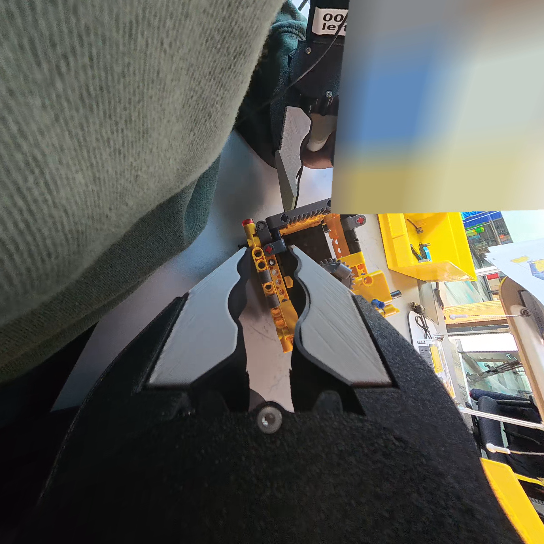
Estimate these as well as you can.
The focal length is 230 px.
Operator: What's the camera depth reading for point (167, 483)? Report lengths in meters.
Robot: Approximately 0.04 metres
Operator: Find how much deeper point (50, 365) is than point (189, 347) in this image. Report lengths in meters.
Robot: Approximately 0.05 metres
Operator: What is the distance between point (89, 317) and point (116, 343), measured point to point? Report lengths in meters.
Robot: Approximately 0.03 metres
